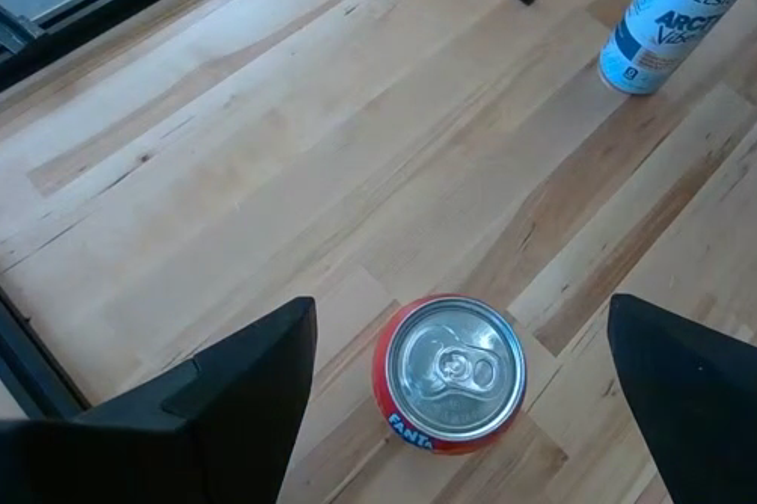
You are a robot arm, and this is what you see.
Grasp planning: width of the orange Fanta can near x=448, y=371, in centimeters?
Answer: My estimate is 6.0 cm.
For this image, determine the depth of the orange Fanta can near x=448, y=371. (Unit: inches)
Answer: Looks like 7.4 in.
